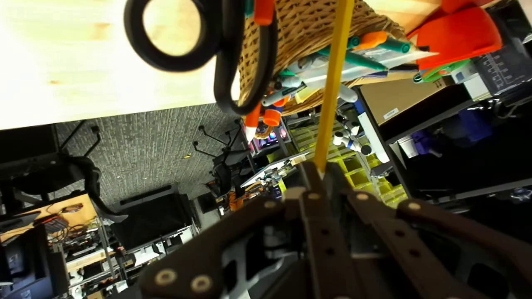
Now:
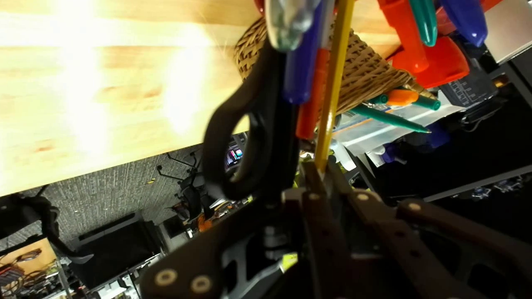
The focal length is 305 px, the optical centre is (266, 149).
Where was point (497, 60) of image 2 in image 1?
out of view
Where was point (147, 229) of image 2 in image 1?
[181, 201]
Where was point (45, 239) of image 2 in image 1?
[86, 195]
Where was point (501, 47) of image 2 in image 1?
out of view
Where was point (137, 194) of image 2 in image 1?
[174, 167]
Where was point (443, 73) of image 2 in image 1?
[471, 46]
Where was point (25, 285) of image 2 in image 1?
[69, 236]
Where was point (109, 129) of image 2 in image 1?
[114, 72]
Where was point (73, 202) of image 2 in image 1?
[116, 168]
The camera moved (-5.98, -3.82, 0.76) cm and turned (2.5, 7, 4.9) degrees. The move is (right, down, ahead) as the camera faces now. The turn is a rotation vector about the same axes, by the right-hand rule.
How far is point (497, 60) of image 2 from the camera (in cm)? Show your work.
In image 1: out of view, so can't triangulate
Depth ≈ 62.3 cm
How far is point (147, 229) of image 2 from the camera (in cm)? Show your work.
In image 1: (181, 201)
Lens distortion: small
With the camera's turn undone = (181, 201) rotated by (-2.5, -7, -4.9) degrees = (144, 226)
Parallax in x = 144 - 147 = -3 px, too small to triangulate
Depth ≈ 533.9 cm
